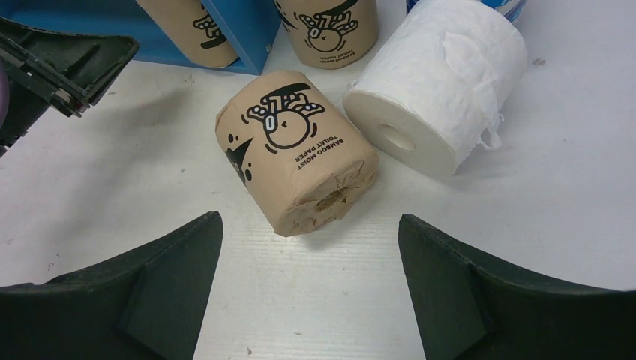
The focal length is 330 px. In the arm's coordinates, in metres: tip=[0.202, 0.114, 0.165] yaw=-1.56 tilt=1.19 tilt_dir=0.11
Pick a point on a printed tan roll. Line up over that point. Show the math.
Printed tan roll: pixel (301, 157)
Going straight down, the gripper lands at: (355, 250)
Gap right in the image ≈ -0.026 m
Gap up in the image ≈ 0.060 m
Image right, in the arm's axes = (cos(yaw), sin(yaw)) = (cos(-1.56), sin(-1.56)) = (0.011, -1.000)
Image up, in the arm's axes = (-sin(yaw), cos(yaw)) = (1.000, 0.011)
Move = gap right × image right + gap up × image up = -0.026 × (0.011, -1.000) + 0.060 × (1.000, 0.011) = (0.060, 0.027) m
New position = tip + move = (0.202, 0.114) + (0.060, 0.027) = (0.262, 0.141) m
Length of the move = √(0.060² + 0.027²) = 0.066 m
Lined up to begin with (within 0.02 m)? 0.066 ≥ 0.02, so no
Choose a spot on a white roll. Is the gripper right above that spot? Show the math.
White roll: pixel (424, 99)
Going straight down, the gripper lands at: (355, 250)
Gap right in the image ≈ 0.064 m
Gap up in the image ≈ 0.091 m
Image right, in the arm's axes = (cos(yaw), sin(yaw)) = (cos(-1.56), sin(-1.56)) = (0.011, -1.000)
Image up, in the arm's axes = (-sin(yaw), cos(yaw)) = (1.000, 0.011)
Move = gap right × image right + gap up × image up = 0.064 × (0.011, -1.000) + 0.091 × (1.000, 0.011) = (0.092, -0.063) m
New position = tip + move = (0.202, 0.114) + (0.092, -0.063) = (0.294, 0.051) m
Length of the move = √(0.092² + (-0.063)²) = 0.112 m
Lined up (within 0.02 m)? 0.112 ≥ 0.02, so no
